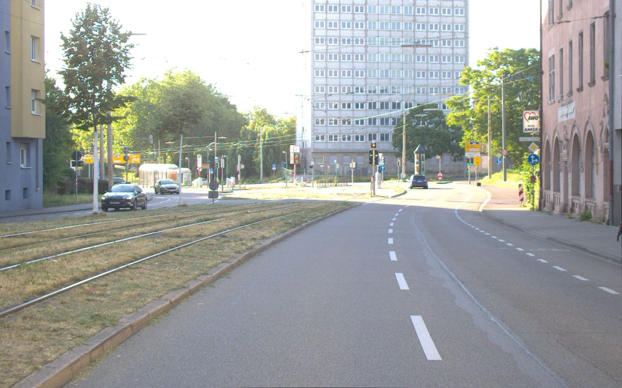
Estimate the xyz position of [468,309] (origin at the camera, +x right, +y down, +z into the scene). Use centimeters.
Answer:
(190, 141, 1319)

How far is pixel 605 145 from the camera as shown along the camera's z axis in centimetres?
3847

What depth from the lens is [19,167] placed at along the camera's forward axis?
56.1 meters

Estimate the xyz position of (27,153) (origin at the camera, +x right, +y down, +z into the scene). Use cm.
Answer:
(-1448, -188, 5709)

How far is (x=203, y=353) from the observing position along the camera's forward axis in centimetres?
956

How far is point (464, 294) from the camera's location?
49.2ft

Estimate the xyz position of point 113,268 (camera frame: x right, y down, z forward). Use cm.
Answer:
(-284, 114, 1614)

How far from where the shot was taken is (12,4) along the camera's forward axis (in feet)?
181

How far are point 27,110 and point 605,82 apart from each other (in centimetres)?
3035

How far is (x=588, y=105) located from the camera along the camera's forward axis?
4304cm

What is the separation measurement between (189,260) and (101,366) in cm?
961

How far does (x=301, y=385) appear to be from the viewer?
8201 millimetres

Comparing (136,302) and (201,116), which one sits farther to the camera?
(201,116)

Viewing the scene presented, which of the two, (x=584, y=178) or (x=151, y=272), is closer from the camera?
(x=151, y=272)

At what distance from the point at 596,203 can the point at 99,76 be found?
62.4 ft

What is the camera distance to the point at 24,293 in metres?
12.7

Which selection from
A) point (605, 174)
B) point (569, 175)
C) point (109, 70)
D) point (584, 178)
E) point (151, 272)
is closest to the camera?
point (151, 272)

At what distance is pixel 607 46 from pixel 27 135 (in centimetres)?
3063

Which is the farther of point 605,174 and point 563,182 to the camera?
point 563,182

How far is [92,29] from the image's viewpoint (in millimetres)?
43422

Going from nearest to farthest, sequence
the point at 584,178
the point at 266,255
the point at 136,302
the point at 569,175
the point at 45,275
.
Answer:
1. the point at 136,302
2. the point at 45,275
3. the point at 266,255
4. the point at 584,178
5. the point at 569,175

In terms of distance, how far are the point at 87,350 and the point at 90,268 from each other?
22.9 ft

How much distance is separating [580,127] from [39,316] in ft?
123
